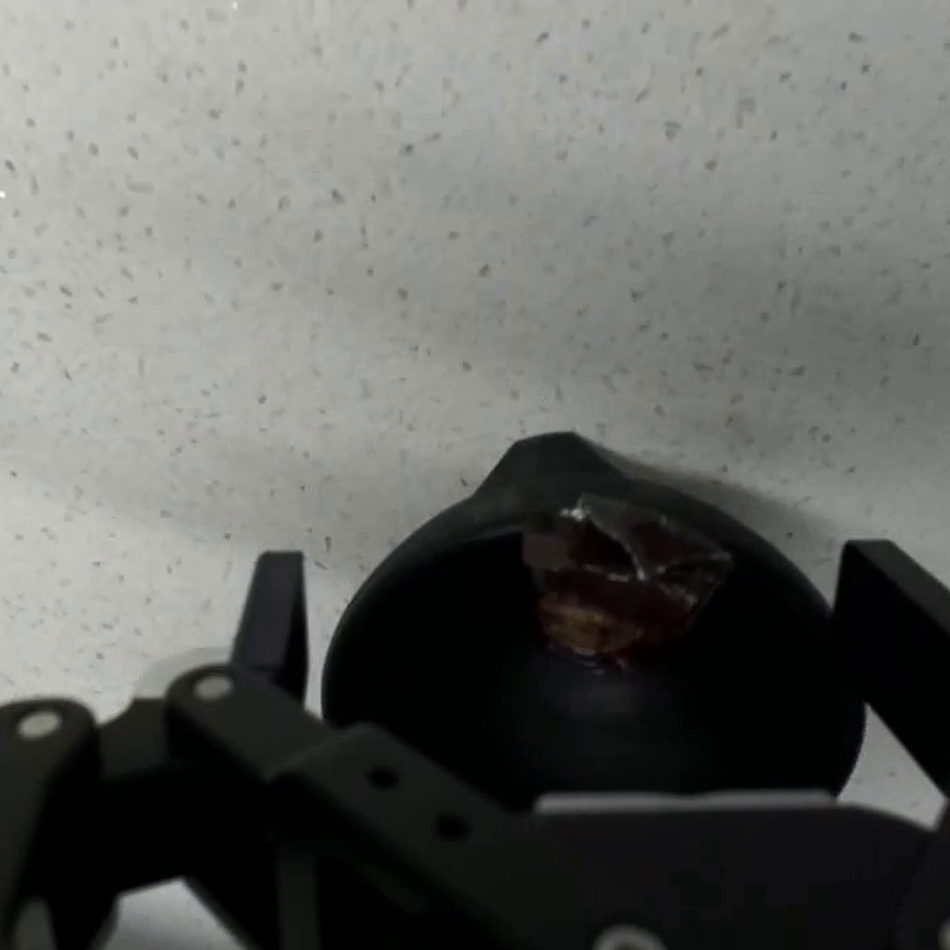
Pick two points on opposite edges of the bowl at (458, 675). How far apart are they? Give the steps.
Actual span ~ 11.4 cm
Opposite edges: (394, 551), (853, 767)
Span in the image = sqrt((853 - 394)**2 + (767 - 551)**2) = 507 px
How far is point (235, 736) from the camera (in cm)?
10.3
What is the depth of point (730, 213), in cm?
22.0
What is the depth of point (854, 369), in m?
0.24
